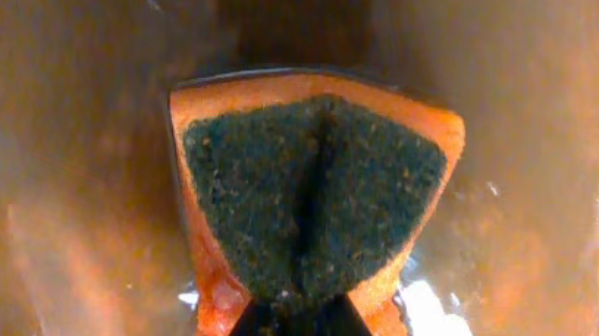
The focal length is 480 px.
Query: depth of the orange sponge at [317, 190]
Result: around 8.0 centimetres
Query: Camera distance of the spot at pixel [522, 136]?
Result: around 10.6 centimetres
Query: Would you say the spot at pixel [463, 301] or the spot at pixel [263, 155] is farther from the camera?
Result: the spot at pixel [463, 301]
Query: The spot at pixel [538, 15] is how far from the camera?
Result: around 9.8 centimetres
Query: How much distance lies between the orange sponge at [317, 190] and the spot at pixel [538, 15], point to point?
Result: around 6.2 centimetres
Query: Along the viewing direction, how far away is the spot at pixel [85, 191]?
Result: around 10.6 centimetres
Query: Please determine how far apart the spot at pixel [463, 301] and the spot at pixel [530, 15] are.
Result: around 6.8 centimetres
